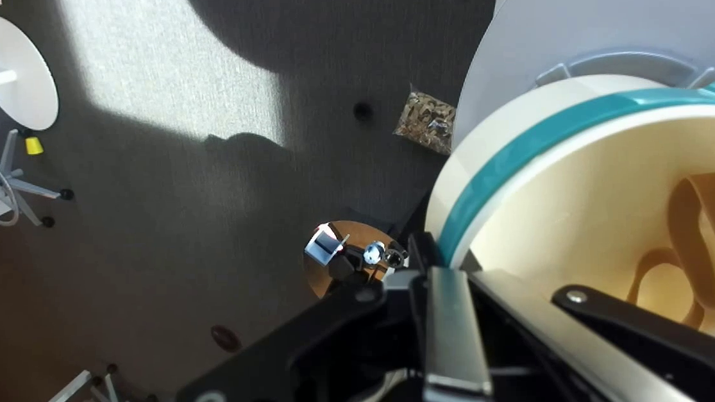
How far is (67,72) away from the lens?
237.2 cm

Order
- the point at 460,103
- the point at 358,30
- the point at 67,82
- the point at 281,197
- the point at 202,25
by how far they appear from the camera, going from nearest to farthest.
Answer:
the point at 460,103, the point at 358,30, the point at 202,25, the point at 281,197, the point at 67,82

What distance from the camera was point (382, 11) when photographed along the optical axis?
154.1 centimetres

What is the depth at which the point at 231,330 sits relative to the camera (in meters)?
2.909

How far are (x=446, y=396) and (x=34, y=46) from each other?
295.1 cm

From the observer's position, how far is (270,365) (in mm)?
88

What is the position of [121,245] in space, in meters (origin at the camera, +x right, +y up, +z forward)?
(-1.493, -0.284, 2.968)

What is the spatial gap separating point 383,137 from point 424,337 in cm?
169.3

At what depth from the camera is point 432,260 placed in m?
0.149

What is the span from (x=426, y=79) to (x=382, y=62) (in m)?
0.165

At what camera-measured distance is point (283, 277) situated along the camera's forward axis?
244.1 cm

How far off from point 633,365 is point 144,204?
2.854m

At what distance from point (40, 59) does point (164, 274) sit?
1.367 meters

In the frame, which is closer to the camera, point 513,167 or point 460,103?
point 513,167

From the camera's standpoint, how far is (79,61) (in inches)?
90.41

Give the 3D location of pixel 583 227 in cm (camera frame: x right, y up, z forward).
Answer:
(9.3, -1.1, 19.4)

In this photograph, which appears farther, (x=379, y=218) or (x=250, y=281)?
(x=250, y=281)

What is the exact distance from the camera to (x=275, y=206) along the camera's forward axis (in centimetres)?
220.2

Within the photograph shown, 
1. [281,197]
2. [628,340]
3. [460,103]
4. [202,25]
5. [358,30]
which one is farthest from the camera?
[281,197]

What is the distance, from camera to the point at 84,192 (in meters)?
2.840

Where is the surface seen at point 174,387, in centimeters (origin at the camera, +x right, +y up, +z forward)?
(-142.5, -145.0, 365.2)

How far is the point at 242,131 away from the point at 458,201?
201.0cm

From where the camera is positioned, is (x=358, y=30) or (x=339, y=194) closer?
(x=358, y=30)
